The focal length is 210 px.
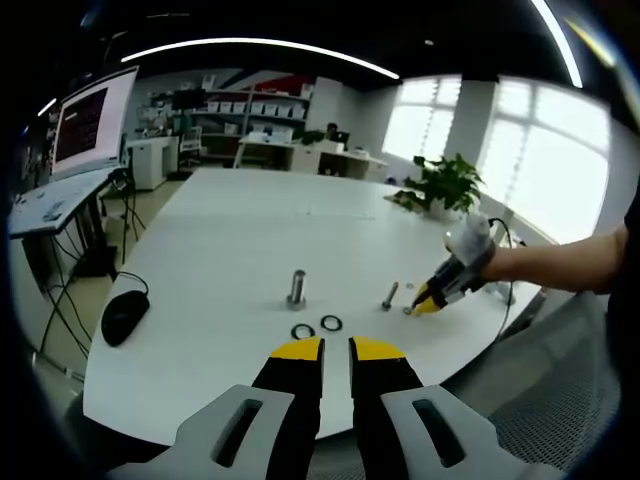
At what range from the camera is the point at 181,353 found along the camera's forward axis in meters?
0.198

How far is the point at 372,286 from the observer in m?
0.422

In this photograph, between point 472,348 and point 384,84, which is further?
point 384,84

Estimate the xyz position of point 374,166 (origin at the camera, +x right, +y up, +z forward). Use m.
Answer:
(0.704, 1.309, 3.393)

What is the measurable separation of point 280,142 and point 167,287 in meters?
3.151

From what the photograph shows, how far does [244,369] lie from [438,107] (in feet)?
13.448

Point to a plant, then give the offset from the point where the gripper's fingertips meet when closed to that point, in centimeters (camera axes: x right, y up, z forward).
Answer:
[446,185], offset (52.0, 31.5, 71.9)

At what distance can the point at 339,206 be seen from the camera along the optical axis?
80.6 cm

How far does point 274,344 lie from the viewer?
261mm

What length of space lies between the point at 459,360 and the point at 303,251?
397 mm

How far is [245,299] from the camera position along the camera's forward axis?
0.317 metres

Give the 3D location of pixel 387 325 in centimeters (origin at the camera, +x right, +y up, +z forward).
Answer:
(9.3, -14.0, 33.4)

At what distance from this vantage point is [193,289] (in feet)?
0.978

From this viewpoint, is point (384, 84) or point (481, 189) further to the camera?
point (384, 84)

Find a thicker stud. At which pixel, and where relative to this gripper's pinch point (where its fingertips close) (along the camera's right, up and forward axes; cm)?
(297, 287), offset (-5.1, -1.5, 18.6)

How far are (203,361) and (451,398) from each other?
27.5 centimetres

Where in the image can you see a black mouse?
[124, 315]

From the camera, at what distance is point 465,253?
0.897 feet

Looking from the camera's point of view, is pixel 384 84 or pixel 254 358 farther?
pixel 384 84

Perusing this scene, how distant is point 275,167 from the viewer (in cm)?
402.9
